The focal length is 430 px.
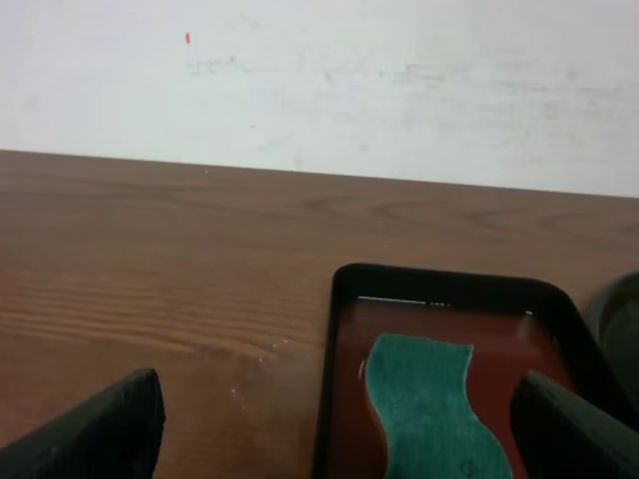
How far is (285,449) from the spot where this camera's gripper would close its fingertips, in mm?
190

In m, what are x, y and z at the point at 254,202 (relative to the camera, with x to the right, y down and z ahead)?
(-0.078, -0.044, 0.530)

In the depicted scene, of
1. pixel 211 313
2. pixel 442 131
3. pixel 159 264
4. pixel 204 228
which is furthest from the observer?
pixel 442 131

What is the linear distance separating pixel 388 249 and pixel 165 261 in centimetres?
22.2

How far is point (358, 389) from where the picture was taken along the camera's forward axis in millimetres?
291

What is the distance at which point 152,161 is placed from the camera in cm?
62.4

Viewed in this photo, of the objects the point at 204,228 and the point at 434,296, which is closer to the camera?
the point at 434,296

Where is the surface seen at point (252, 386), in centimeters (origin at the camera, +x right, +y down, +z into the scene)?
(-4.6, 10.1, 29.8)

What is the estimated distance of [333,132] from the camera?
0.581 metres

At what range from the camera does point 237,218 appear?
493 mm

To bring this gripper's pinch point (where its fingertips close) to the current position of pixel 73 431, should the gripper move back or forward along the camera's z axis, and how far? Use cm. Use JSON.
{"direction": "back", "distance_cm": 2.8}

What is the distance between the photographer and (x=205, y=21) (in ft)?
1.717

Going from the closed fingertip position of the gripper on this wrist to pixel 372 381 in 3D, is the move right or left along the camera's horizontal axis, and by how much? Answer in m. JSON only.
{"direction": "right", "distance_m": 0.030}

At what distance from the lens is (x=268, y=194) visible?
549mm

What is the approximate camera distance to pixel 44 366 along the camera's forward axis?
30.6 centimetres

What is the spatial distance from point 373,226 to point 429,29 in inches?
9.65

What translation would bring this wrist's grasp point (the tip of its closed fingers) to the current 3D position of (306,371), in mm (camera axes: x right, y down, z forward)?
(-12, 61, 215)

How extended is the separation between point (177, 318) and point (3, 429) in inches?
4.96

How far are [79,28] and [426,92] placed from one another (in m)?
0.437

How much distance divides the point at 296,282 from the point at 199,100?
313 millimetres

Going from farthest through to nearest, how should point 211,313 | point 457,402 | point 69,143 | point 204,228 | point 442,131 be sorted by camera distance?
1. point 69,143
2. point 442,131
3. point 204,228
4. point 211,313
5. point 457,402

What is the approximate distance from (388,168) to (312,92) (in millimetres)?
145

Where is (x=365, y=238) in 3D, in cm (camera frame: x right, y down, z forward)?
(5.0, -0.1, 47.1)

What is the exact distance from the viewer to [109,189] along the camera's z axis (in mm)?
545

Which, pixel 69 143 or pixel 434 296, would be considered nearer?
pixel 434 296

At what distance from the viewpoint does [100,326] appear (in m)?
0.341

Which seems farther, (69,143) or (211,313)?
(69,143)
